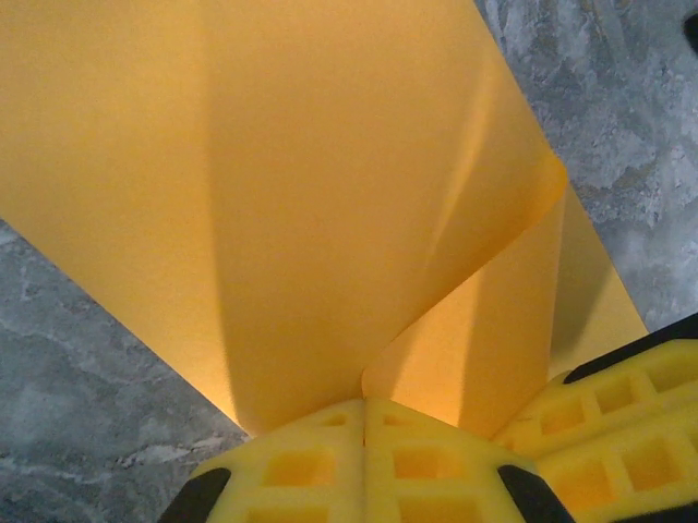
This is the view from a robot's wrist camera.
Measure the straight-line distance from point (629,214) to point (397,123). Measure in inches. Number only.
3.2
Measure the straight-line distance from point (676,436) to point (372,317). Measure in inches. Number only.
2.2
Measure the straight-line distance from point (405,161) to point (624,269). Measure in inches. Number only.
3.2
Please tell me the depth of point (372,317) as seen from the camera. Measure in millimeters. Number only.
93
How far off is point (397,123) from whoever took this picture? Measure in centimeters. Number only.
9.1
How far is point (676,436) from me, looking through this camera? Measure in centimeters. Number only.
7.0
